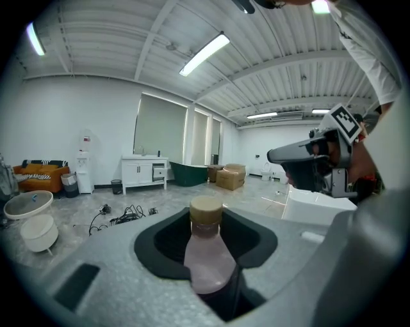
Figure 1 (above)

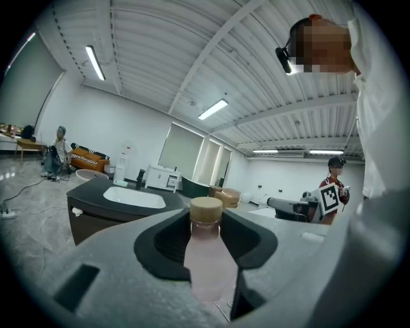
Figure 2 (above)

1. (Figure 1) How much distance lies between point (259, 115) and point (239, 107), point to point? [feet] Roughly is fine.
3 feet.
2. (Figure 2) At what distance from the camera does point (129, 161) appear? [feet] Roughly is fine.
9 feet.
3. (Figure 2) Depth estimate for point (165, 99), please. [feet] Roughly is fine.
9 feet.
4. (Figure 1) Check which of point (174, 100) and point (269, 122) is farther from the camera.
Point (269, 122).
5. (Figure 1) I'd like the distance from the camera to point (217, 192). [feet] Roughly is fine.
8 feet.
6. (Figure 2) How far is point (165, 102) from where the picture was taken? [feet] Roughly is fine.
9 feet.
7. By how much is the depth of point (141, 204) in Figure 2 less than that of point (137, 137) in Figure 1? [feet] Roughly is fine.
5 feet.
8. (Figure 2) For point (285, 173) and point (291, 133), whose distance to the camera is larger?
Point (285, 173).
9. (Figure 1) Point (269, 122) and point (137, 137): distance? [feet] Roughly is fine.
17 feet.
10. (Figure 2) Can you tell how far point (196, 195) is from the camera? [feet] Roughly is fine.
12 feet.
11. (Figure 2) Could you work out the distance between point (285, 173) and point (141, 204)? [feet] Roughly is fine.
18 feet.
